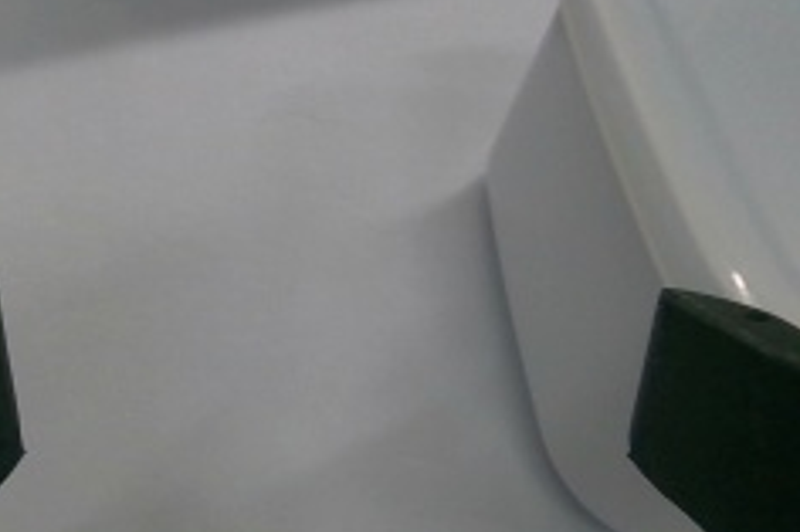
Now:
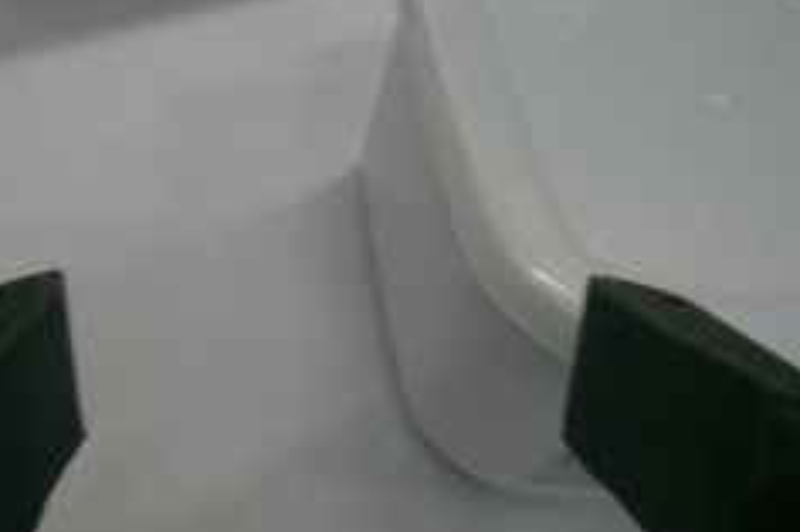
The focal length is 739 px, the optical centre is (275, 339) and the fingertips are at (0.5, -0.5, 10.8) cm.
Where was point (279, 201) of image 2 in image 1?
[393, 212]
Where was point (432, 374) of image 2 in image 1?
[571, 417]
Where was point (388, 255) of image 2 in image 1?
[521, 279]
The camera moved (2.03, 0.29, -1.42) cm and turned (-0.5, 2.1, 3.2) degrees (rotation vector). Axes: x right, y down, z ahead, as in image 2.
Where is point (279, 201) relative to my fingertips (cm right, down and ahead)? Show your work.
Match in image 1: (393, 212)
Lens distortion: small
With the camera's turn undone = (393, 212) rotated by (0.5, -2.1, -3.2) degrees = (358, 200)
Disparity in x = 358 − 279 = 79 px
Pixels from centre = 358 − 275 = 83 px
Depth = (focal length × move right − pixels from centre × move ahead) ÷ disparity = (739 × 2.03 − 83 × (-1.42)) ÷ 79 = (1500.17 − (-117.86)) ÷ 79 = 1618.03 ÷ 79 = 20.5 cm
Right of the camera = (x − centre x) × depth ÷ focal length = (279 − 275) × 20.5 ÷ 739 = 0.1 cm
Down from the camera = (y − centre y) × depth ÷ focal length = (201 − 339) × 20.5 ÷ 739 = -3.8 cm
From the fingertips = (right, down, depth) − fingertips = (0.1, -3.8, 20.5) − (0.5, -0.5, 10.8) = (-0.4, -3.3, 9.7) cm
Between the fingers? no
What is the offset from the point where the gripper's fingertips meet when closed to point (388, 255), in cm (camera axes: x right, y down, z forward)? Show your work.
Match in image 1: (521, 279)
Lens distortion: small
With the camera's turn undone = (521, 279) rotated by (0.5, -2.1, -3.2) degrees = (488, 260)
Disparity in x = 488 − 388 = 100 px
Pixels from centre = 488 − 275 = 213 px
Depth = (focal length × move right − pixels from centre × move ahead) ÷ disparity = (739 × 2.03 − 213 × (-1.42)) ÷ 100 = (1500.17 − (-302.46)) ÷ 100 = 1802.63 ÷ 100 = 18.0 cm
Right of the camera = (x − centre x) × depth ÷ focal length = (388 − 275) × 18.0 ÷ 739 = 2.8 cm
Down from the camera = (y − centre y) × depth ÷ focal length = (255 − 339) × 18.0 ÷ 739 = -2.0 cm
From the fingertips = (right, down, depth) − fingertips = (2.8, -2.0, 18.0) − (0.5, -0.5, 10.8) = (2.3, -1.5, 7.2) cm
Between the fingers? no
